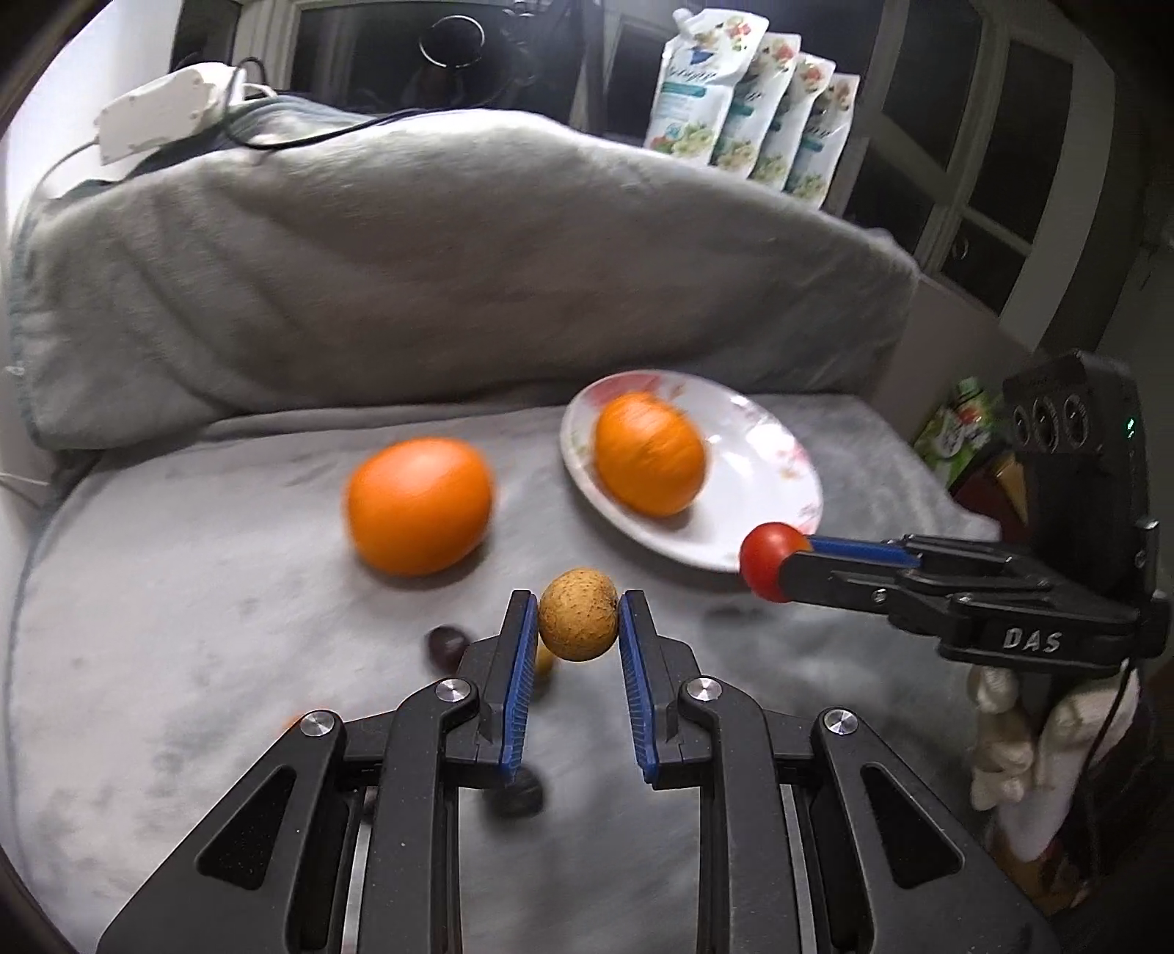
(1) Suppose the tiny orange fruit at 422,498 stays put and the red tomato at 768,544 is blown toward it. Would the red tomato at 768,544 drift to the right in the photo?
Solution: No.
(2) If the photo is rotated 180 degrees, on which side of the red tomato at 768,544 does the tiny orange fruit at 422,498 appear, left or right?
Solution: Right.
